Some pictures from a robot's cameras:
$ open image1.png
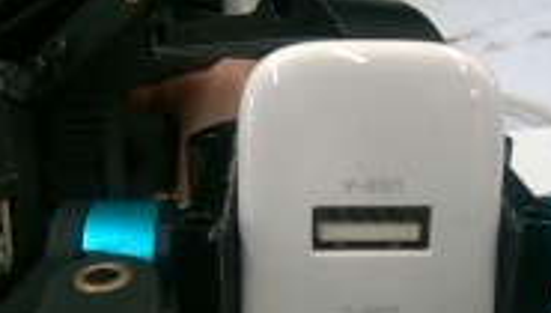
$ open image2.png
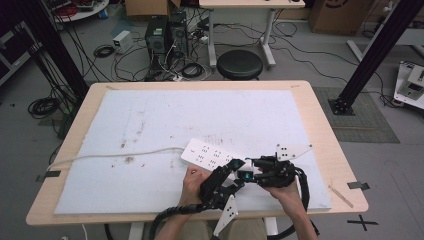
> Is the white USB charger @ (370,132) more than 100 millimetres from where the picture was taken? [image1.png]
No.
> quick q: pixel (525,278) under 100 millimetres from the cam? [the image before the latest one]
Yes.
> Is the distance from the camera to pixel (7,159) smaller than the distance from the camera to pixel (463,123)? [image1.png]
No.
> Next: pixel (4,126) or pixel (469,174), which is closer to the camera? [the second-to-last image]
Pixel (469,174).
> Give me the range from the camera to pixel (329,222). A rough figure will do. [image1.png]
Approximately 84 millimetres.
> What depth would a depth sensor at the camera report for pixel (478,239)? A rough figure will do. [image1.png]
Approximately 85 millimetres.
